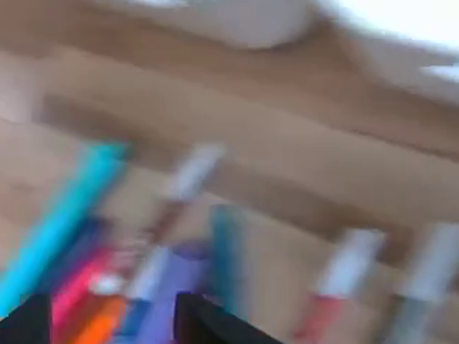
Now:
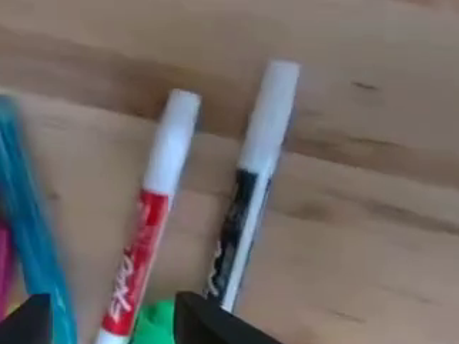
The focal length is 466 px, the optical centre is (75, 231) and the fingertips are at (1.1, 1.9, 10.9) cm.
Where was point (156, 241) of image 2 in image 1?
[319, 330]
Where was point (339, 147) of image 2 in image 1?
out of view
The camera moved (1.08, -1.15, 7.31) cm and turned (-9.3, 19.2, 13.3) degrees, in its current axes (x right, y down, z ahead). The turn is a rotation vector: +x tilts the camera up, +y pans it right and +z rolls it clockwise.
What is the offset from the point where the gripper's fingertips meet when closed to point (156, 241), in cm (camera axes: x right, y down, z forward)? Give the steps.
Same point in image 1: (319, 330)
Lens distortion: small
With the camera's turn undone = (319, 330) rotated by (9.3, -19.2, -13.3) degrees = (149, 212)
Disparity in y = 212 - 241 = -29 px
Pixels from centre = 212 - 231 = -19 px
Depth = (focal length * move down - pixels from centre * move ahead) / disparity = (466 * (-1.15) - (-19) * 7.31) / (-29) = (-535.9 - (-138.89)) / (-29) = -397.01 / (-29) = 13.7 cm
Right of the camera = (x - centre x) * depth / focal length = (156 - 75) * 13.7 / 466 = 2.4 cm
Down from the camera = (y - centre y) * depth / focal length = (241 - 231) * 13.7 / 466 = 0.3 cm
Offset = (right, down, depth) - fingertips = (2.4, 0.3, 13.7) - (1.1, 1.9, 10.9) = (1.3, -1.6, 2.8) cm
Is that point where the fingertips would close? no
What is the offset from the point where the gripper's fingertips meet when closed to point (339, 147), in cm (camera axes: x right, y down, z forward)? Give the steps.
Same point in image 1: out of view, so can't triangulate
Depth: about 13.5 cm
Right of the camera = (x - centre x) * depth / focal length = (339 - 75) * 13.5 / 466 = 7.6 cm
Down from the camera = (y - centre y) * depth / focal length = (147 - 231) * 13.5 / 466 = -2.4 cm
Offset = (right, down, depth) - fingertips = (7.6, -2.4, 13.5) - (1.1, 1.9, 10.9) = (6.5, -4.3, 2.6) cm
Is that point where the fingertips would close? no
